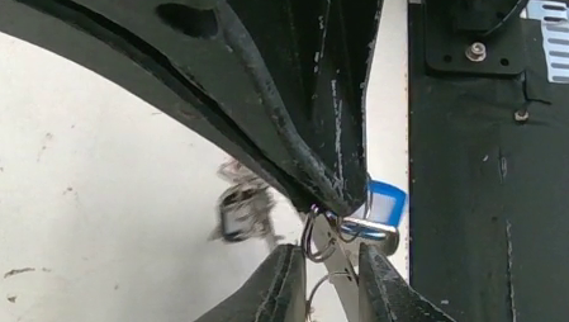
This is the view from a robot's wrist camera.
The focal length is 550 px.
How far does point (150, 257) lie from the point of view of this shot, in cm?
Approx. 33.8 centimetres
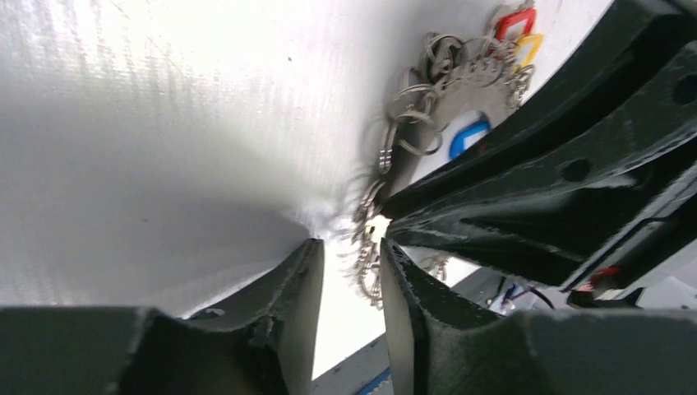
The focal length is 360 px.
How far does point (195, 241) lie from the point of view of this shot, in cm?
Approx. 11.7 centimetres
